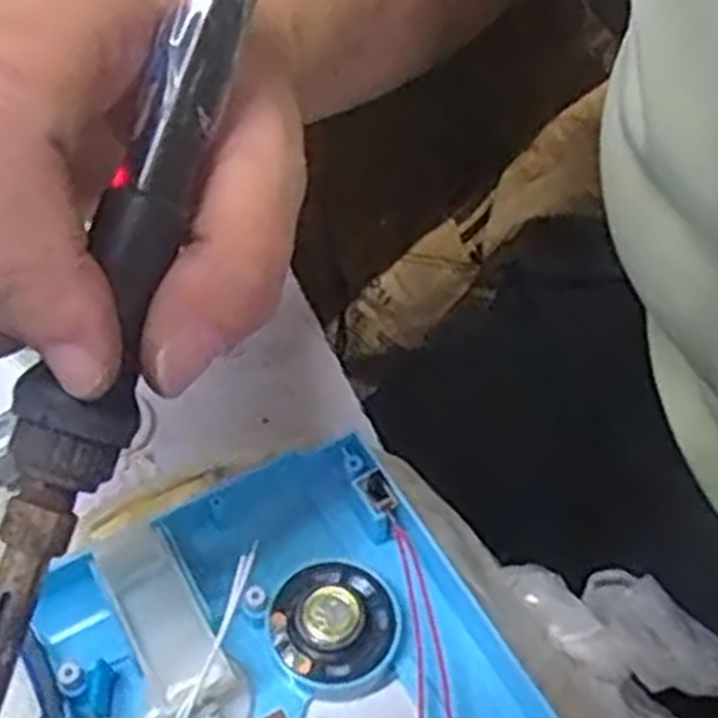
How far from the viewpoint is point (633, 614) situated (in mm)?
224

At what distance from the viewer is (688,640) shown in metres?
0.218

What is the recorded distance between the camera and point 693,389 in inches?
13.08

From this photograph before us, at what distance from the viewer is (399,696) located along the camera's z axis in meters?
0.217

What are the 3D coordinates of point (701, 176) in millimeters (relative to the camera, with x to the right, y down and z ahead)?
(77, -42, 227)

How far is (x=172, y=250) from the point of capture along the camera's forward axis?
17.4cm

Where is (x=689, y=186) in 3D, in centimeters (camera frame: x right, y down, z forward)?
(7.7, -4.1, 23.3)

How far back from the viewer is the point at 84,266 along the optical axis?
0.150 m

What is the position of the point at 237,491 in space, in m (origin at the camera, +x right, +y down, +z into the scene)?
(-0.030, 0.033, 0.232)

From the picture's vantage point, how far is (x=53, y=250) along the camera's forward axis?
14.7 cm

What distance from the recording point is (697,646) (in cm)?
21.8

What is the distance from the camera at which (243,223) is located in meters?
0.176
